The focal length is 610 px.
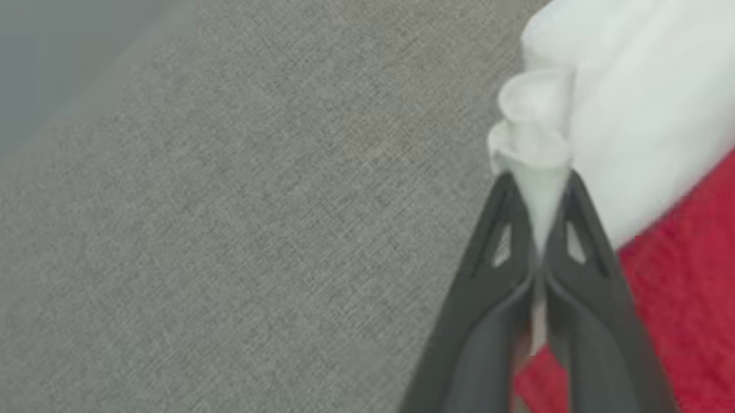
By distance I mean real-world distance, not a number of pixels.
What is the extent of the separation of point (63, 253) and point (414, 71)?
0.17 meters

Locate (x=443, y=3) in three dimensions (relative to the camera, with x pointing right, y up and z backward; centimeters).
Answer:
(3.0, 8.2, -24.0)

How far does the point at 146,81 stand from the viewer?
0.30 meters

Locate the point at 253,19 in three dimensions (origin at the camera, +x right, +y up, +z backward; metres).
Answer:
(-0.050, 0.085, -0.285)

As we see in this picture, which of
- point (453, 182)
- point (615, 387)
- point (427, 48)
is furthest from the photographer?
point (427, 48)

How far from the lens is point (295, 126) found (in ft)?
0.83

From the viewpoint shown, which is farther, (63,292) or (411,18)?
(63,292)

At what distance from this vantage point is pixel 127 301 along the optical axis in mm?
266

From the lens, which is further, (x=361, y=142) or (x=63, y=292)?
(x=63, y=292)

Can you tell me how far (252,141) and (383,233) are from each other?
2.88 inches

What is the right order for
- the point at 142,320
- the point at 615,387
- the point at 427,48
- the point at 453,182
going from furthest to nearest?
the point at 142,320 → the point at 427,48 → the point at 453,182 → the point at 615,387

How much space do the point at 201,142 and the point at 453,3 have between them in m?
0.12

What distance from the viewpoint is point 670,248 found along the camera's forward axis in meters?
0.18

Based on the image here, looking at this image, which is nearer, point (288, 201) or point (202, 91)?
point (288, 201)

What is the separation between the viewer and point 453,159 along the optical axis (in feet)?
0.72

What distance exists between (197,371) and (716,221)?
0.19 metres

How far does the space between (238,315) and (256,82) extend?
0.10m

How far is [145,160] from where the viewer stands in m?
0.28

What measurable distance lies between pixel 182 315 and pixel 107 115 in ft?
0.37

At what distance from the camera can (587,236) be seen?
84 millimetres

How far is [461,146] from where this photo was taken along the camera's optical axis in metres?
0.22

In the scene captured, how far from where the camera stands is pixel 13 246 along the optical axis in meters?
0.31

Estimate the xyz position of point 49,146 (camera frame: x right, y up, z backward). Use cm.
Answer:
(-14.6, 3.0, -32.3)
